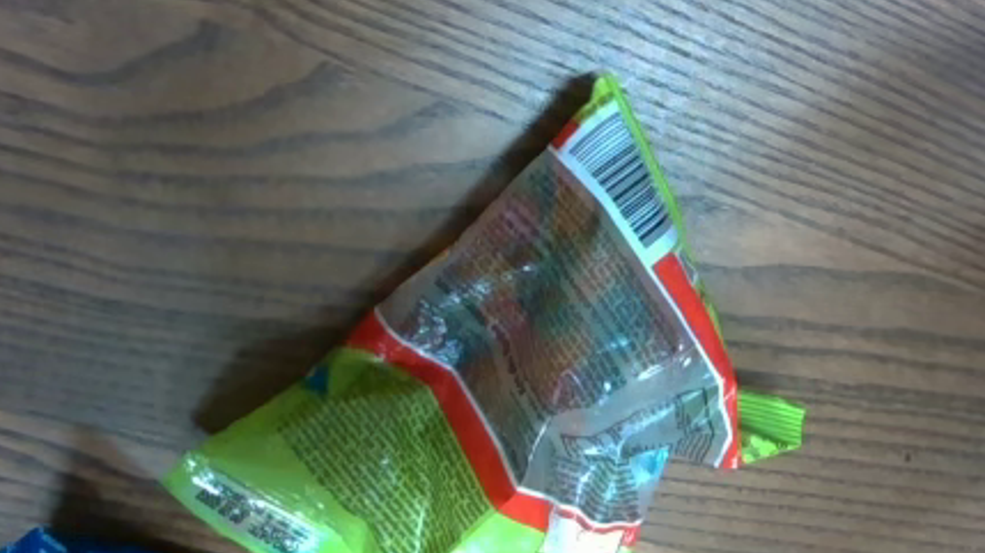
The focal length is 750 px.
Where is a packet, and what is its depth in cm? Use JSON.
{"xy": [437, 478], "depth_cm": 20.1}
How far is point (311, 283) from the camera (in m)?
0.215
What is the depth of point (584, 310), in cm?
18.7
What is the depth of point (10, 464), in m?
0.216
